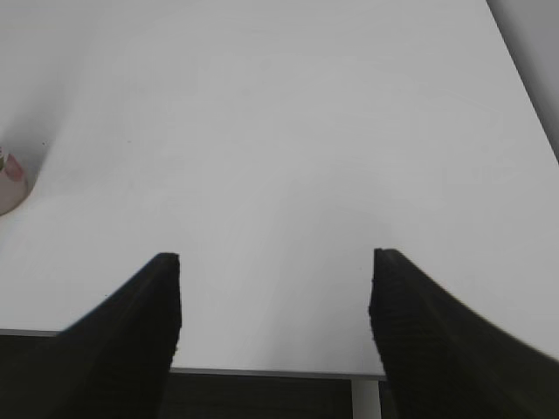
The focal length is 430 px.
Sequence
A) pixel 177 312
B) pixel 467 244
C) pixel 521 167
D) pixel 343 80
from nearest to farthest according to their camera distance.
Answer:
1. pixel 177 312
2. pixel 467 244
3. pixel 521 167
4. pixel 343 80

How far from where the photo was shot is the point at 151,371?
97 millimetres

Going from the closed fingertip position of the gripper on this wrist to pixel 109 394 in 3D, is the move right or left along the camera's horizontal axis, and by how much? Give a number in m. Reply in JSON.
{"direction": "left", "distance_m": 0.028}

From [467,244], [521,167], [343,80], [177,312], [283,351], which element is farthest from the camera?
[343,80]

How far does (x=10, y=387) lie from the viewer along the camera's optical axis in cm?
6.3

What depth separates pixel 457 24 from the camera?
1.855 feet

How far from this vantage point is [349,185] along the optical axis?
423mm

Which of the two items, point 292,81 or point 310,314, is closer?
point 310,314

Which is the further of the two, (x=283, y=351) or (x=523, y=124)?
(x=523, y=124)

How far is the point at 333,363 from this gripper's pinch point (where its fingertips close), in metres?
0.235

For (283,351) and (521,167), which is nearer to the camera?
(283,351)

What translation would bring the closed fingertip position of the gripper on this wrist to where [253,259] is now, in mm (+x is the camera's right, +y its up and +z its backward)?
(-24, -33, -259)

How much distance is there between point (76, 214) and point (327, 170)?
0.817 feet

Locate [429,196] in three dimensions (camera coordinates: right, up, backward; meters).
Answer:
(0.142, -0.003, -0.412)

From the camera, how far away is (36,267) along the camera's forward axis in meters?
0.384

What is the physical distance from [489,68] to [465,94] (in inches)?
2.29

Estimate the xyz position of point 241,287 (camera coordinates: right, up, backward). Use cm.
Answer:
(-3.4, -8.0, -36.6)

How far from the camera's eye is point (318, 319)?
1.141ft

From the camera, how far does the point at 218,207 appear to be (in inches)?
16.30

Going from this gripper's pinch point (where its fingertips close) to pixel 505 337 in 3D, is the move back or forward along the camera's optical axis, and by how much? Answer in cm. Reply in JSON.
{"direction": "back", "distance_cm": 4.4}

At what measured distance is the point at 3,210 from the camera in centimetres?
41.6

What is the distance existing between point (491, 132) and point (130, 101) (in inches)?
15.85

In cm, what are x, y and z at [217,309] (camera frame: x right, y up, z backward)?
(-5.3, -9.6, -35.5)

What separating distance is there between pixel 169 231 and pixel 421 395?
340 mm

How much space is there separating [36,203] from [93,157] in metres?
0.072

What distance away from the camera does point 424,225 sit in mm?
394

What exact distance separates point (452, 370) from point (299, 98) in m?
0.448
